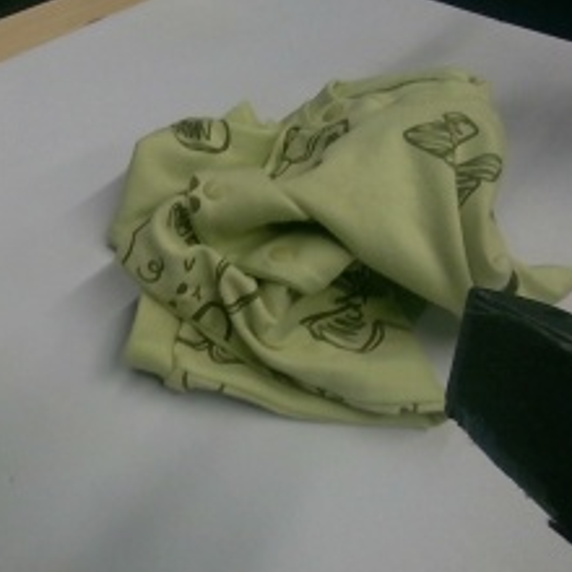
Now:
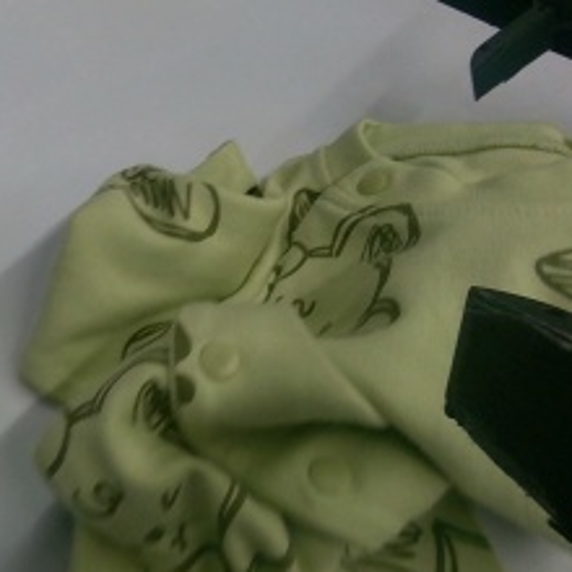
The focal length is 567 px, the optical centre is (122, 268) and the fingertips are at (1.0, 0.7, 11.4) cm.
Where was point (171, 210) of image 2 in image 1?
[199, 137]
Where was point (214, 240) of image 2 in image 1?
[228, 153]
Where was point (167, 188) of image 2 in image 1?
[197, 125]
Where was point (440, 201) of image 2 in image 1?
[365, 114]
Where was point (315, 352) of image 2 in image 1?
[268, 183]
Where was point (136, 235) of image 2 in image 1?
[177, 152]
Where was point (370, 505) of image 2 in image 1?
[302, 264]
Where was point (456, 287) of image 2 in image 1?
[354, 147]
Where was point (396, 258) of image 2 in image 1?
[330, 144]
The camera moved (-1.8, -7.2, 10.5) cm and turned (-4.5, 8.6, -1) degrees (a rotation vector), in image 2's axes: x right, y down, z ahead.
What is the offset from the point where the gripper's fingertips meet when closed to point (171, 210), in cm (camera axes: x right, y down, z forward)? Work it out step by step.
In image 1: (199, 137)
Lens distortion: small
With the camera's turn undone = (199, 137) rotated by (4.5, -8.6, 1) degrees = (117, 91)
Parallax in y = 91 - 210 = -119 px
Pixels from centre = 91 - 268 = -177 px
Depth = (focal length × move down - pixels from centre × move ahead) / parallax = (567 × (-7.2) - (-177) × 10.5) / (-119) = (-4082.4 - (-1858.5)) / (-119) = -2223.9 / (-119) = 18.7 cm
Right of the camera = (x - centre x) × depth / focal length = (171 - 122) × 18.7 / 567 = 1.6 cm
Down from the camera = (y - centre y) × depth / focal length = (210 - 268) × 18.7 / 567 = -1.9 cm
From the fingertips = (right, down, depth) - fingertips = (1.6, -1.9, 18.7) - (1.0, 0.7, 11.4) = (0.6, -2.6, 7.3) cm
Would the fingertips close on that exact spot? no
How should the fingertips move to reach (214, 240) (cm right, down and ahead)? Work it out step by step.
In image 1: (228, 153)
Lens distortion: small
With the camera's turn undone = (228, 153) rotated by (4.5, -8.6, 1) degrees = (145, 109)
Parallax in y = 109 - 240 = -131 px
Pixels from centre = 109 - 268 = -159 px
Depth = (focal length × move down - pixels from centre × move ahead) / parallax = (567 × (-7.2) - (-159) × 10.5) / (-131) = (-4082.4 - (-1669.5)) / (-131) = -2412.9 / (-131) = 18.4 cm
Right of the camera = (x - centre x) × depth / focal length = (214 - 122) × 18.4 / 567 = 3.0 cm
Down from the camera = (y - centre y) × depth / focal length = (240 - 268) × 18.4 / 567 = -0.9 cm
From the fingertips = (right, down, depth) - fingertips = (3.0, -0.9, 18.4) - (1.0, 0.7, 11.4) = (2.0, -1.6, 7.0) cm
Would the fingertips close on that exact spot? no
